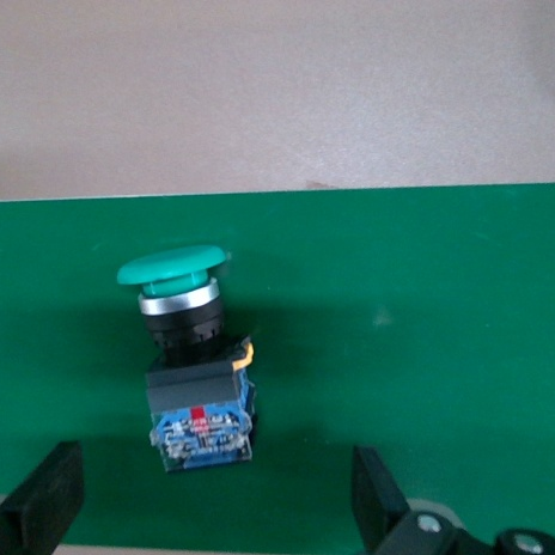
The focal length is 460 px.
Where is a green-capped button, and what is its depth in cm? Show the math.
Location: (172, 272)
Edges: (124, 284), (225, 259)
Span in the image = √((225 - 124)² + (284 - 259)²) = 104 px
Physical span ≈ 3.7 cm
Depth = focal length × physical span / span in the image = 460 × 3.7 / 104 = 16.4 cm
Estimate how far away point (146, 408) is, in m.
0.19
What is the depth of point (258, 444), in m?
0.19
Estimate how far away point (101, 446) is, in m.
0.19
